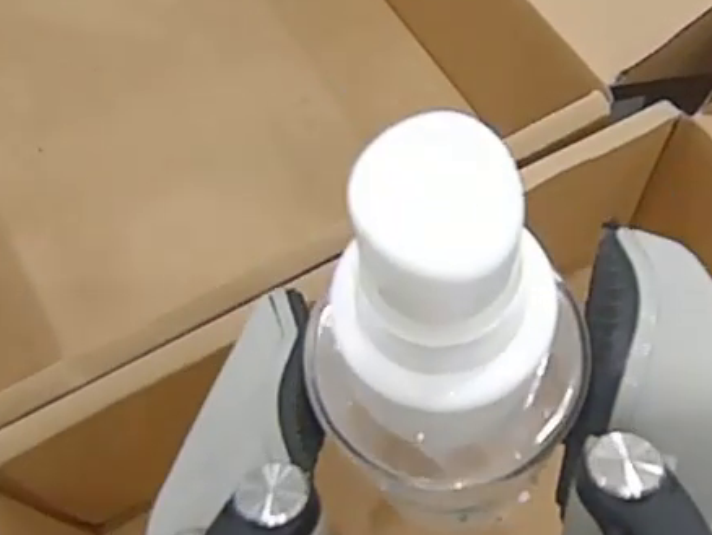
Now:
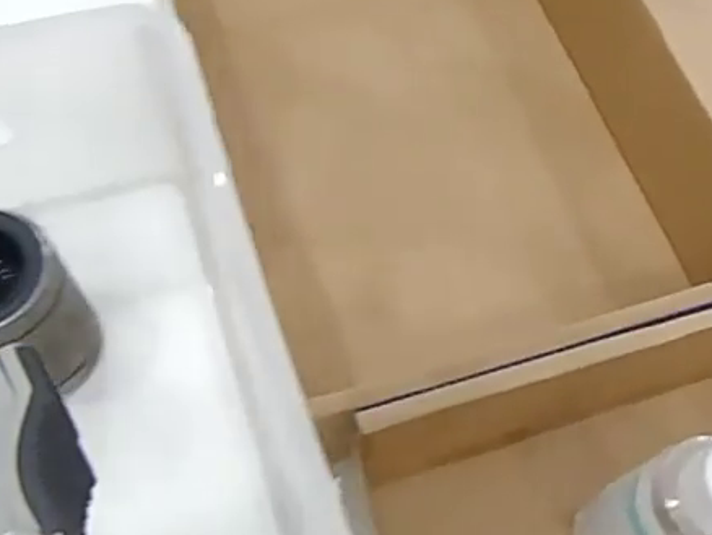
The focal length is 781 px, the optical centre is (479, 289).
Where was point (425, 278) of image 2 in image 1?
[163, 240]
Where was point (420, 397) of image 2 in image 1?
[74, 397]
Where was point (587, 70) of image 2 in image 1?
out of view
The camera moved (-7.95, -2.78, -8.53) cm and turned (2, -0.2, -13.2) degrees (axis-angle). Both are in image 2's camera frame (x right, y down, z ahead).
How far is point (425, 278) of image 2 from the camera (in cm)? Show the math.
In image 1: (163, 240)
Lens distortion: small
With the camera's turn undone = (163, 240) rotated by (-2, 0.2, 13.2) degrees = (183, 197)
Parallax in x = 183 - 425 = -242 px
Pixels from centre = 183 - 479 = -296 px
Depth = (focal length · move right - pixels from centre · move ahead) / parallax = (781 · (-7.95) - (-296) · (-8.53)) / (-242) = (-6208.95 - 2524.88) / (-242) = -8733.83 / (-242) = 36.1 cm
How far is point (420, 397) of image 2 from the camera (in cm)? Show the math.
In image 1: (74, 397)
Lens distortion: small
With the camera's turn undone = (74, 397) rotated by (-2, 0.2, 13.2) degrees = (59, 329)
Parallax in x = 59 - 420 = -361 px
Pixels from centre = 59 - 479 = -420 px
Depth = (focal length · move right - pixels from centre · move ahead) / parallax = (781 · (-7.95) - (-420) · (-8.53)) / (-361) = (-6208.95 - 3582.6) / (-361) = -9791.55 / (-361) = 27.1 cm
